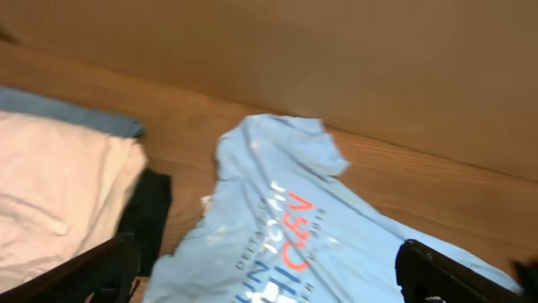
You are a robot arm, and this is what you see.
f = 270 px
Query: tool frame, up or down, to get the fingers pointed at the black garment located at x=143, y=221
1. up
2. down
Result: 2
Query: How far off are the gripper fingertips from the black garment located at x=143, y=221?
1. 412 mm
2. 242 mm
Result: 1
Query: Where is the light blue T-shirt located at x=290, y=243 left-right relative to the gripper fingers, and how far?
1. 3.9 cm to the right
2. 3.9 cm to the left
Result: 1
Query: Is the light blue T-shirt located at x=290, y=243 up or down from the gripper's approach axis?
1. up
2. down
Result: 2
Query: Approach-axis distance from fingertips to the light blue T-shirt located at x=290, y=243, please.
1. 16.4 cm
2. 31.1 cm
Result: 2
